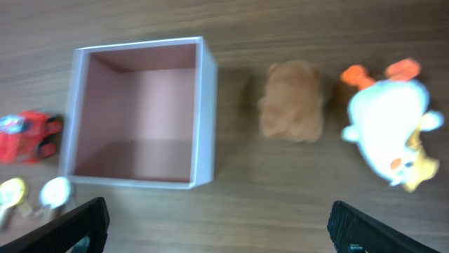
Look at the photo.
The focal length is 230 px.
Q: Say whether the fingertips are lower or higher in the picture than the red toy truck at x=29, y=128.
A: lower
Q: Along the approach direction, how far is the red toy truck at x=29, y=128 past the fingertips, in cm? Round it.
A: 27
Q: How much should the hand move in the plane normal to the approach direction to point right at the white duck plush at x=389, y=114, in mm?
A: right 193, then down 27
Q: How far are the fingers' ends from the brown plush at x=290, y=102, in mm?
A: 200
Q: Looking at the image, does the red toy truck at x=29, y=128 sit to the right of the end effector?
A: no
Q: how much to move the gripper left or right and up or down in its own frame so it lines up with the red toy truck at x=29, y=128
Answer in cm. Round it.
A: left 33, then down 9
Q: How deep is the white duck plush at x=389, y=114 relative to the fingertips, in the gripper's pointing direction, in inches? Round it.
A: 7
